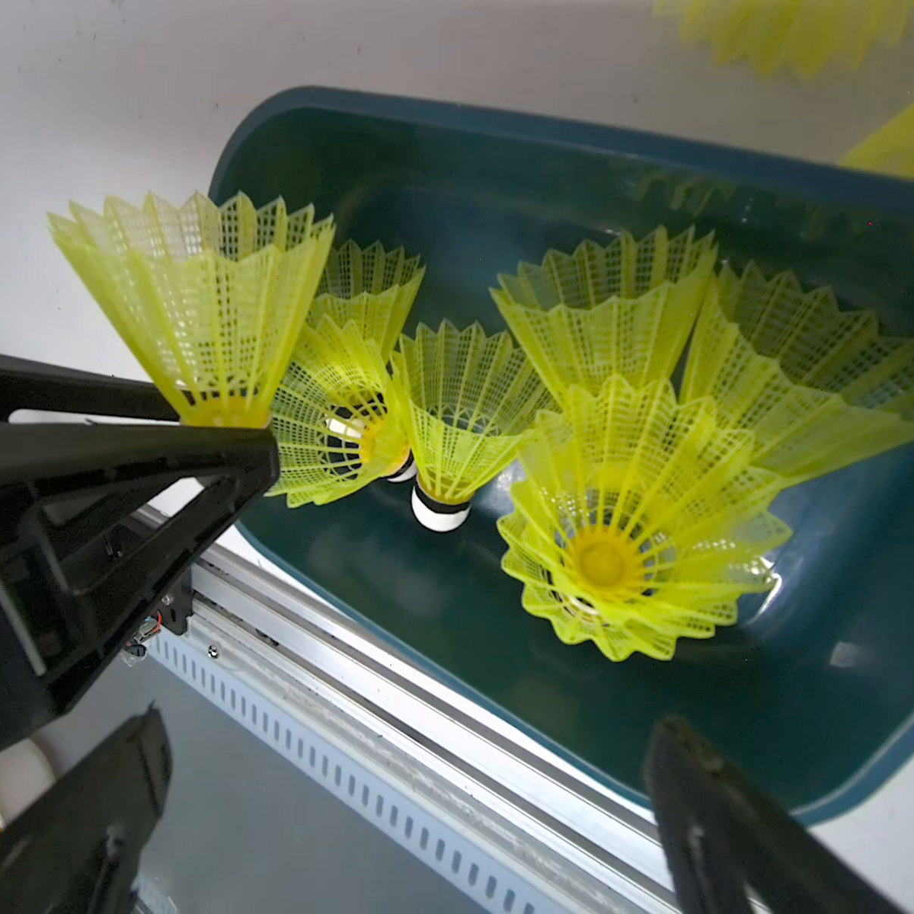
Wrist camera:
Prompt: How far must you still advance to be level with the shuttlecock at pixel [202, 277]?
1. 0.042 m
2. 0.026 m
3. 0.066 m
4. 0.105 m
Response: 3. 0.066 m

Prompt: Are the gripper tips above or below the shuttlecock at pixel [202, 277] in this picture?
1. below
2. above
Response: 1. below

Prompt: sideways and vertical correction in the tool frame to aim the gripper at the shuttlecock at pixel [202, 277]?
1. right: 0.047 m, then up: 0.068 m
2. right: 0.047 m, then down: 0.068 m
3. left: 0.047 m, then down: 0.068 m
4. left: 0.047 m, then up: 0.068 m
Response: 4. left: 0.047 m, then up: 0.068 m

